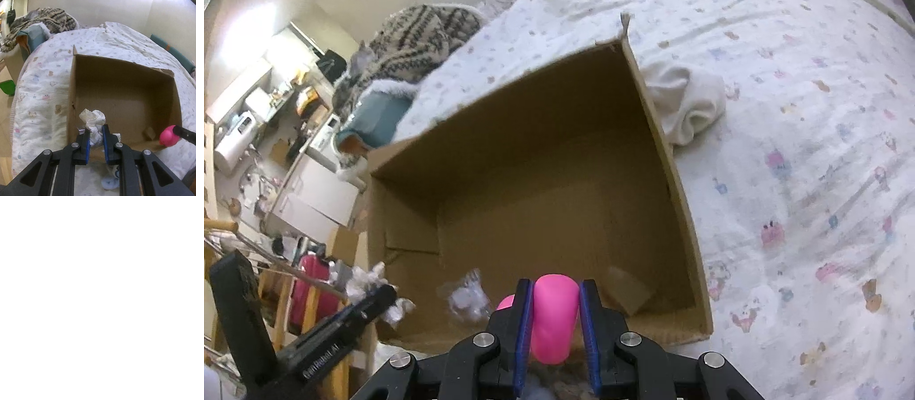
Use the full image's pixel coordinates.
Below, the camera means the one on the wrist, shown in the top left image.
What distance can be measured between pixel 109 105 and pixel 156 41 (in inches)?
57.85

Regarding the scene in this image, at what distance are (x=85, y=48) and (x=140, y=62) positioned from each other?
373mm

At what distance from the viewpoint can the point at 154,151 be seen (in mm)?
134

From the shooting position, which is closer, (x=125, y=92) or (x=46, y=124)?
(x=46, y=124)

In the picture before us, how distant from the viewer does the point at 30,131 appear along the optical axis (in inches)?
7.13

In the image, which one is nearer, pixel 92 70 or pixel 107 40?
pixel 92 70

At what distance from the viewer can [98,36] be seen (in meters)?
0.73

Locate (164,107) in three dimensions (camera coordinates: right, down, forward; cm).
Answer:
(21.6, 3.0, 24.5)

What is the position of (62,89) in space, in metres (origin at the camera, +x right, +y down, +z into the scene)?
(-0.114, -0.029, 0.282)

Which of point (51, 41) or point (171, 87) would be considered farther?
point (51, 41)

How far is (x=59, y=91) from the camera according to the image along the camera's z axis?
0.27 m

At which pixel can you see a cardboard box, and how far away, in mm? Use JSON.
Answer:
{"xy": [121, 96], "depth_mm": 264}

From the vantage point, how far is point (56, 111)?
236 millimetres

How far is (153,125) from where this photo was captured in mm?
254

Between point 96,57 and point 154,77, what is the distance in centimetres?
16.8

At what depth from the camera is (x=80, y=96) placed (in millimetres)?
242

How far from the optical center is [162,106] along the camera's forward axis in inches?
10.07

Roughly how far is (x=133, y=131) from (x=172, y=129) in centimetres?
11.7

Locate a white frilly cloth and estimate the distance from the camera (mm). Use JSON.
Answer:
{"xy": [94, 119], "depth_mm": 101}
